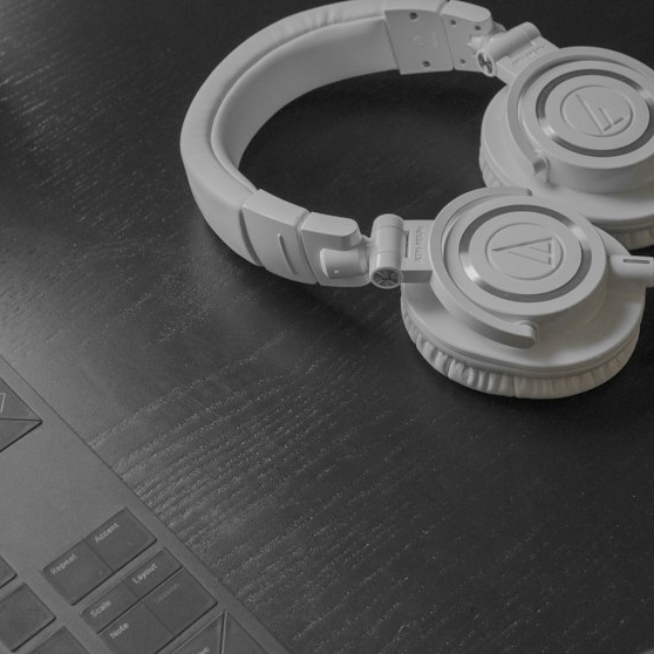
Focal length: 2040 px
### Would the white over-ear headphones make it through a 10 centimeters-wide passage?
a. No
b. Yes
a.

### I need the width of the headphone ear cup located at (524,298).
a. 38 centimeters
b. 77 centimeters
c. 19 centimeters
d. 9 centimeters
d.

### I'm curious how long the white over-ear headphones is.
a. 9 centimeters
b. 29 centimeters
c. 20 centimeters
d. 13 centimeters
c.

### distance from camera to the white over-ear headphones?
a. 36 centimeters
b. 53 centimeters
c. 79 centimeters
c.

